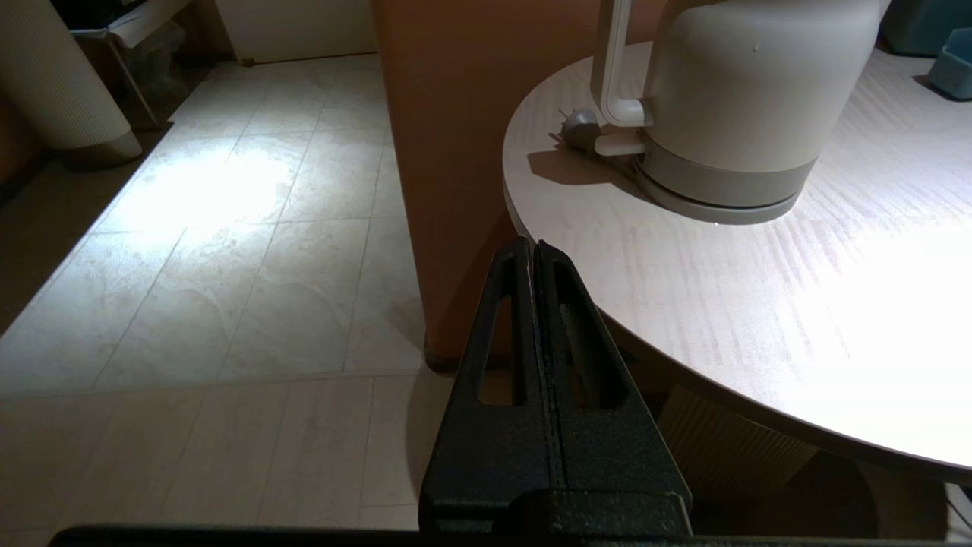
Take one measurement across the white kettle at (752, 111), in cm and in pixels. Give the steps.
Physical span ≈ 16.5 cm
Opposite edges: (601, 111), (841, 111)
Apparent span = 841 − 601 = 240 px
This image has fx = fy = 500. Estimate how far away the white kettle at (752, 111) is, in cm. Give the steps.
Distance from the camera = focal length × physical span / apparent span = 500 × 16.5 / 240 = 34.4 cm
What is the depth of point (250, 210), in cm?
175.0
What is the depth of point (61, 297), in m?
1.494
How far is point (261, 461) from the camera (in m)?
1.097
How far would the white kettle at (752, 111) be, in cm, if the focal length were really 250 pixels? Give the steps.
Distance from the camera = focal length × physical span / apparent span = 250 × 16.5 / 240 = 17.2 cm
